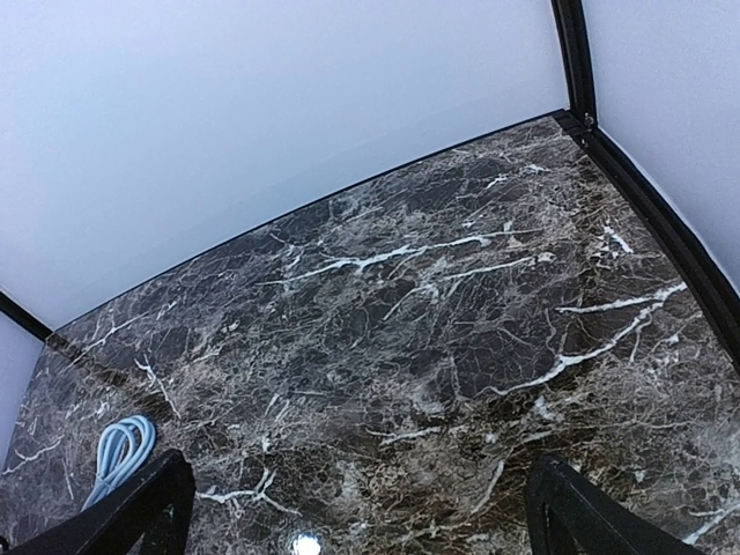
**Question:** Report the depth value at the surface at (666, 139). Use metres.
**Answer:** About 0.310 m.

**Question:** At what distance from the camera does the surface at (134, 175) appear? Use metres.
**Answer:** About 0.508 m.

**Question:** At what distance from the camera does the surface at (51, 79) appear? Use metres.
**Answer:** About 0.379 m.

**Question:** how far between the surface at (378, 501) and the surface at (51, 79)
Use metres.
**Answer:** About 0.626 m.

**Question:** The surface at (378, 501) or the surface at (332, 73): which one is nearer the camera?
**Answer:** The surface at (378, 501).

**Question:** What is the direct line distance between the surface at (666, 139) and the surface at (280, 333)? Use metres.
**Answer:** About 0.463 m.

